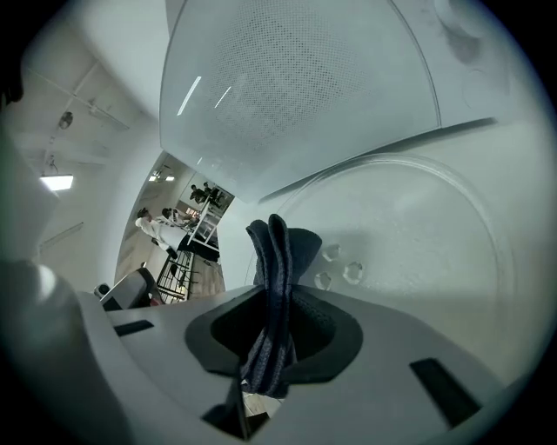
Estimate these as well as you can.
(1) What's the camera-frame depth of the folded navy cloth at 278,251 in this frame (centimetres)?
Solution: 9.2 cm
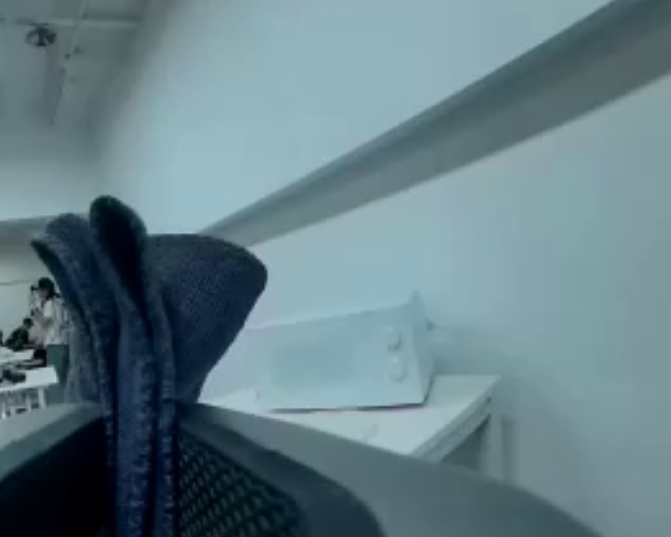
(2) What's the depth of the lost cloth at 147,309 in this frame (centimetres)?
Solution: 8.7 cm
